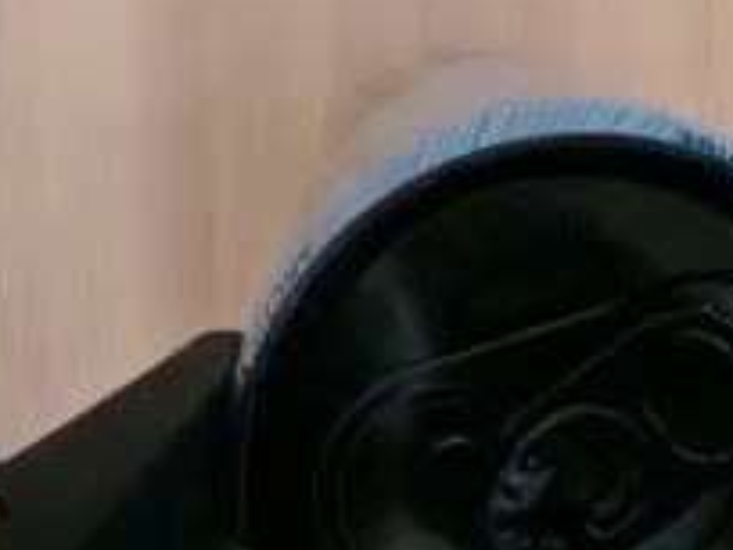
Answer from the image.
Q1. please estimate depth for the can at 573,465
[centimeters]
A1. Approx. 9.3 cm.

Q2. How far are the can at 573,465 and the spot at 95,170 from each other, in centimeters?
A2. Approx. 17.0 cm.

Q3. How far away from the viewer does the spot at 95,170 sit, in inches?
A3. Approx. 9.5 in.

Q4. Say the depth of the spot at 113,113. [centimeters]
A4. Approx. 24.1 cm.

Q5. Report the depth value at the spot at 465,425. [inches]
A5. Approx. 3.6 in.

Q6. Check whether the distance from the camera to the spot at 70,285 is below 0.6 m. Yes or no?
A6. Yes.

